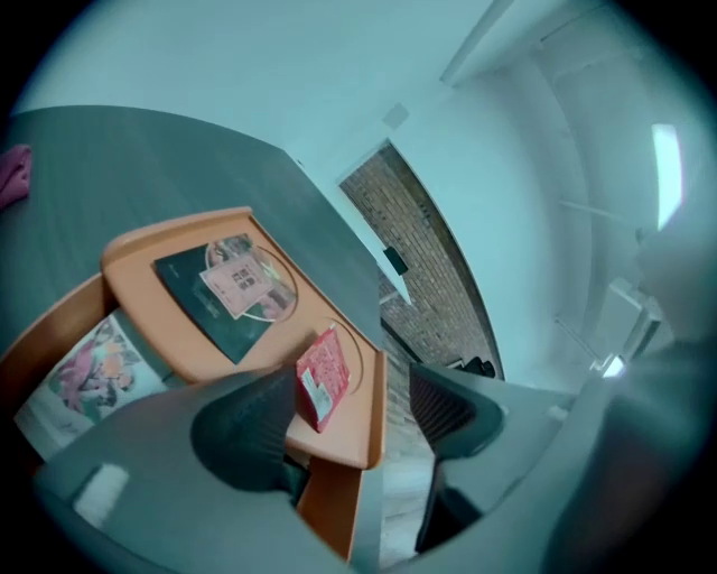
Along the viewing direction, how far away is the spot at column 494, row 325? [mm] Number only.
2089
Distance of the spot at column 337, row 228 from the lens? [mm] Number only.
661
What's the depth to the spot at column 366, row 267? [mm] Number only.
687
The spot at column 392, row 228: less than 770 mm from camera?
nope
